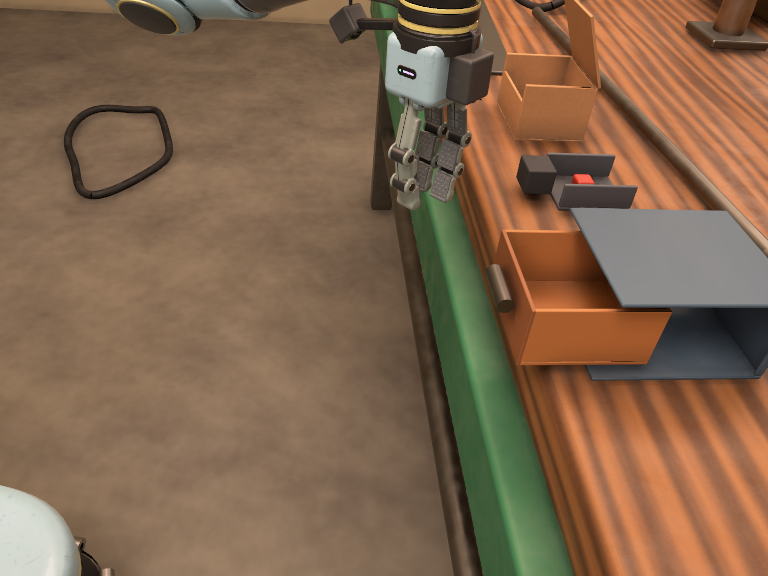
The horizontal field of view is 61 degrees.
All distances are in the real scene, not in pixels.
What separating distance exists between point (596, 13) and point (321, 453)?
1.138 metres

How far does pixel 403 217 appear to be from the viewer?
5.372ft

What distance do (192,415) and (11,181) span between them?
1.239m

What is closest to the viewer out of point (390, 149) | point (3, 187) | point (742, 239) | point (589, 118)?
point (390, 149)

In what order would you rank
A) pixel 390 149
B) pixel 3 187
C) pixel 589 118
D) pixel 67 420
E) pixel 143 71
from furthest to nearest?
pixel 143 71
pixel 3 187
pixel 67 420
pixel 589 118
pixel 390 149

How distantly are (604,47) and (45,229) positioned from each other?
1660 mm

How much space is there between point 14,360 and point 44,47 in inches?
82.50

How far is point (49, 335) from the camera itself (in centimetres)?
164.4

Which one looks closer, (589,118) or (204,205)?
(589,118)

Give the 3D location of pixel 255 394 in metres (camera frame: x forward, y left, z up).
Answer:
(1.549, 0.308, -0.255)

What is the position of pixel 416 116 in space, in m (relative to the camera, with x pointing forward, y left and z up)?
(0.532, -0.027, 0.141)

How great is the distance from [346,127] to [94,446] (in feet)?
5.485

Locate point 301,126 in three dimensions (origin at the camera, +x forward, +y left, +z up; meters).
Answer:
(2.630, 0.336, 0.657)

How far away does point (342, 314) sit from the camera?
1.788 meters

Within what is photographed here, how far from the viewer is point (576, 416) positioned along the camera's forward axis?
534 millimetres

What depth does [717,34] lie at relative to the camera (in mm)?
1285

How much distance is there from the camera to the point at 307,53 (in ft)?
10.636

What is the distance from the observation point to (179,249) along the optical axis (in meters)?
1.954

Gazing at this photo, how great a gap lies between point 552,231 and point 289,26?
3.288 metres

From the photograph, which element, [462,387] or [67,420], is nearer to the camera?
[462,387]

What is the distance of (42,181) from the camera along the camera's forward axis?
85.81 inches

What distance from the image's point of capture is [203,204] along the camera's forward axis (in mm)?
2148
